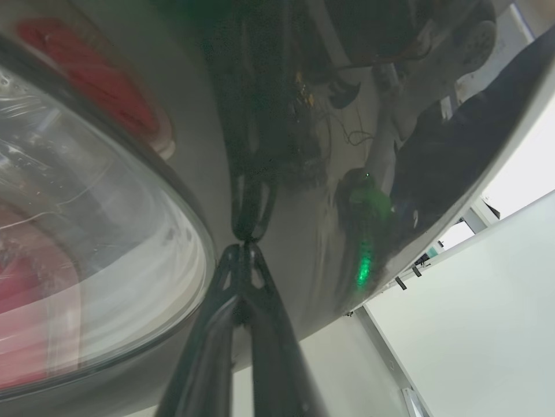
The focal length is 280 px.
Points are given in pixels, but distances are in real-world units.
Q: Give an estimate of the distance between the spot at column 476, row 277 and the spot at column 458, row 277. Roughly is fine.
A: 6 cm
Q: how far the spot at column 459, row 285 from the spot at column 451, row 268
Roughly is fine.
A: 8 cm
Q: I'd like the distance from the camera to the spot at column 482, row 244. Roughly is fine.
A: 130 cm
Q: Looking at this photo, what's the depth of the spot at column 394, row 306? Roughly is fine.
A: 144 cm
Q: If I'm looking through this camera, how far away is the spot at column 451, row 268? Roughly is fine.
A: 134 cm
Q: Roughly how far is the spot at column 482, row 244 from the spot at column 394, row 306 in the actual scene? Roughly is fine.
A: 47 cm
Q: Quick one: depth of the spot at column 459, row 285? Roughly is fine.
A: 132 cm
